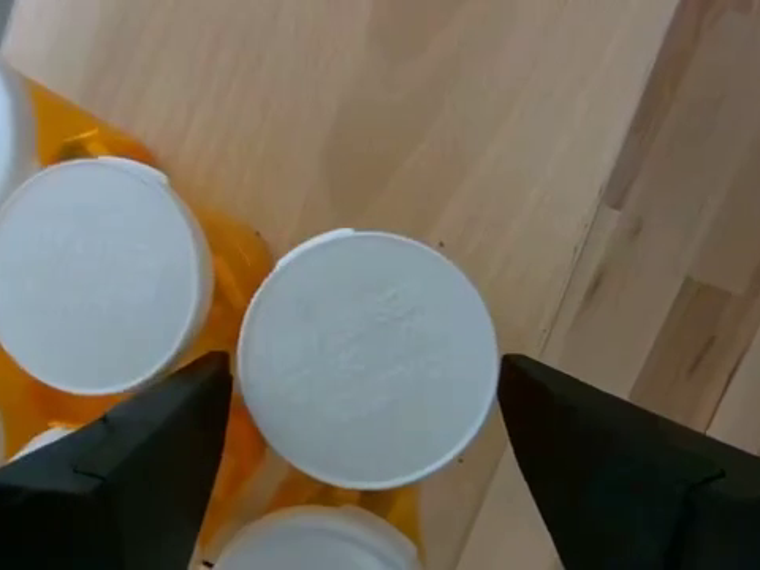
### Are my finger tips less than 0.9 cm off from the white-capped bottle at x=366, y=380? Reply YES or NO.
NO

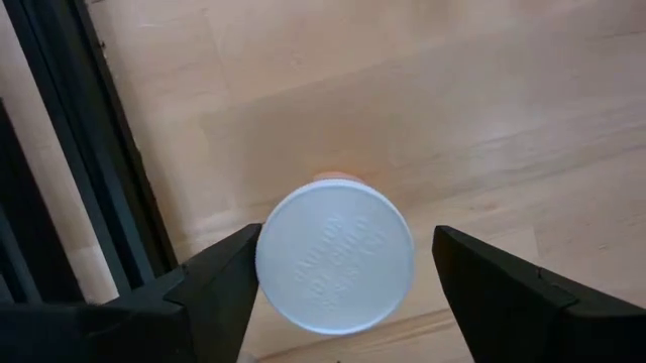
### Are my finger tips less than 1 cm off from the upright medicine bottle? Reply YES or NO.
NO

